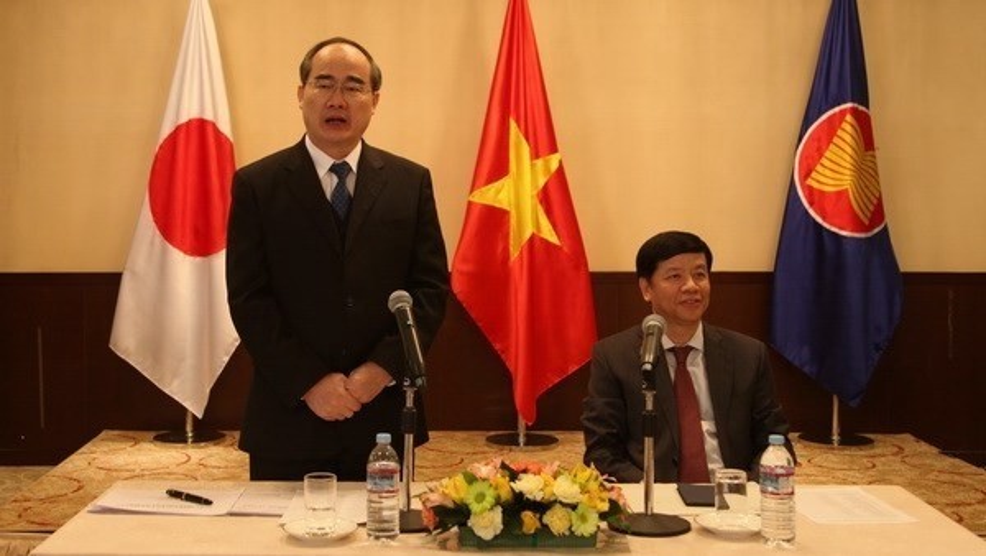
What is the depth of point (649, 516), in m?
2.439
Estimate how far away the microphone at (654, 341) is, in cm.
246.5
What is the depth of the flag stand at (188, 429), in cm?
603.5
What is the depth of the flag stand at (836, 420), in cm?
607.0
